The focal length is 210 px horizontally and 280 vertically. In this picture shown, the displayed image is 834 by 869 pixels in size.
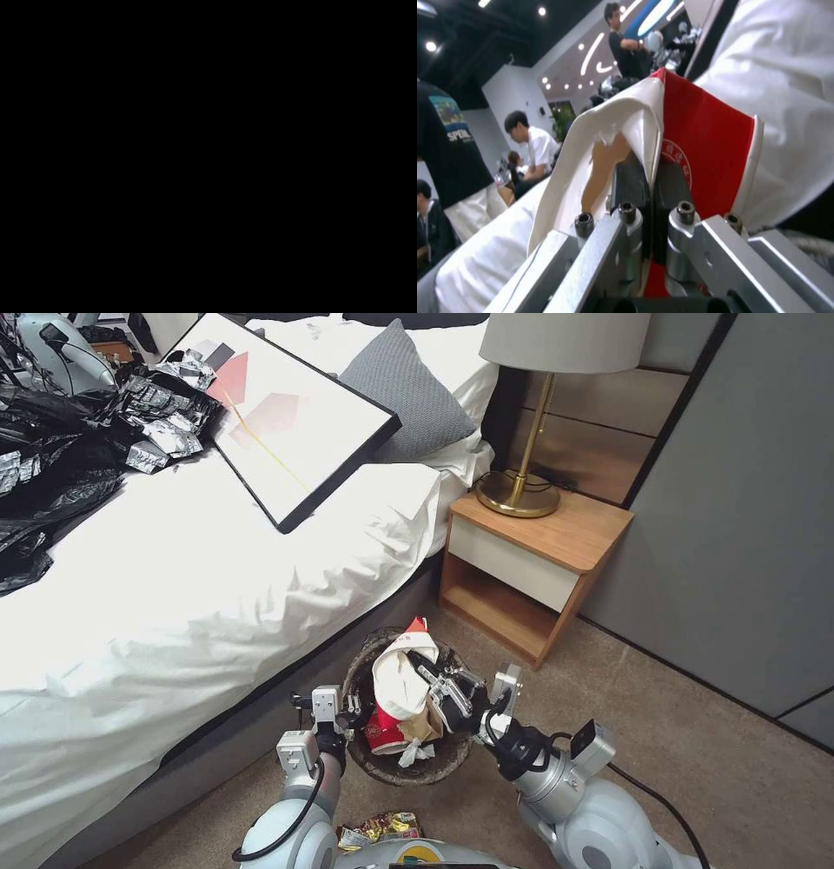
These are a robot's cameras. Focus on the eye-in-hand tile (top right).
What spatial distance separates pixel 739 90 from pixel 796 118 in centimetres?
7.8

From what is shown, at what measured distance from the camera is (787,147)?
0.285m

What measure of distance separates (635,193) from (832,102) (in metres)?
0.304

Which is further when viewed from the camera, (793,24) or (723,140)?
(793,24)

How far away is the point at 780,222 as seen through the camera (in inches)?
12.27

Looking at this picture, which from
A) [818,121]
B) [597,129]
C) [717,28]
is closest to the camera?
[597,129]

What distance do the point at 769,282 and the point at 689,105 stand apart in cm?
11.0

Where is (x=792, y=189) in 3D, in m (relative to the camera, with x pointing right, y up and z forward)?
(0.236, -0.034, 0.295)

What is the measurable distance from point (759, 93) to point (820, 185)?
0.400ft

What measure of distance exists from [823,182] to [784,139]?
0.067 metres

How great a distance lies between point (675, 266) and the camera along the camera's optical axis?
0.096 m

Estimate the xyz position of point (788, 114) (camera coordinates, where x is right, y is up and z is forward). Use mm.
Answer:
(220, 43, 281)

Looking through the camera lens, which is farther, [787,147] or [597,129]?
[787,147]

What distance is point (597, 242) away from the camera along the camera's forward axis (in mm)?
77

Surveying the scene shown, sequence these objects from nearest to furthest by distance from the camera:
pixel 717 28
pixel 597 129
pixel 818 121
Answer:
1. pixel 597 129
2. pixel 818 121
3. pixel 717 28

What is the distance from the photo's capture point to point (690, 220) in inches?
3.63

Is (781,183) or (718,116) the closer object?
(718,116)

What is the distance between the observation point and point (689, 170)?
0.508 ft

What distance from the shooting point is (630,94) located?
0.440ft

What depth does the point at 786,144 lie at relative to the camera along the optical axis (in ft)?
0.934

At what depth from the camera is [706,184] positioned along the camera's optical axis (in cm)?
15.5

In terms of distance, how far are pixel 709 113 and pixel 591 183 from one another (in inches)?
3.74

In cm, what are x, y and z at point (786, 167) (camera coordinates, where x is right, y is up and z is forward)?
(22.4, -1.0, 29.0)
